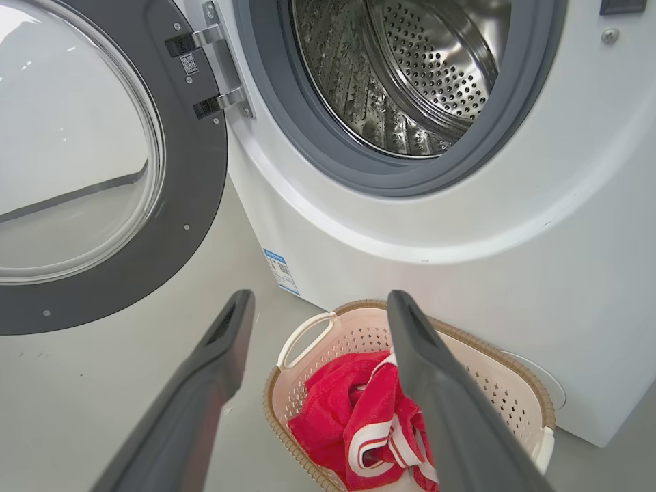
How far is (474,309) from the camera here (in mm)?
403

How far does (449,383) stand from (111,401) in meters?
0.798

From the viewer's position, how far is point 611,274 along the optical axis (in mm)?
279

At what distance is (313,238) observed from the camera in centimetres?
54.5

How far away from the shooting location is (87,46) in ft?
1.206

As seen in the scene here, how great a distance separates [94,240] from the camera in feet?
1.428

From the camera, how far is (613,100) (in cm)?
23.3

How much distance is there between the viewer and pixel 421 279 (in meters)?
0.433

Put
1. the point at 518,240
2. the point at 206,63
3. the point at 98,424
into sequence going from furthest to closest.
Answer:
the point at 98,424 > the point at 206,63 > the point at 518,240

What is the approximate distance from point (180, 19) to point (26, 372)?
90.6 cm

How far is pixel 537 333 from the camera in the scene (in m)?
0.362

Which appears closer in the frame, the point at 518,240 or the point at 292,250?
the point at 518,240

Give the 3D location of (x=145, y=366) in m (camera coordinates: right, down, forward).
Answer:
(-0.408, 0.268, 0.704)

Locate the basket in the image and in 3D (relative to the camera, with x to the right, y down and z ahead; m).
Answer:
(528, 383), at (0.219, 0.150, 0.362)

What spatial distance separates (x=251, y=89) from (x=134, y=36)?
0.479ft

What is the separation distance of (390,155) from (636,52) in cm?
28.6

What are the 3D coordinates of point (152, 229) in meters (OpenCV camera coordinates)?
(-0.249, -0.024, 0.465)

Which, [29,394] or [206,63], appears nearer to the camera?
[206,63]
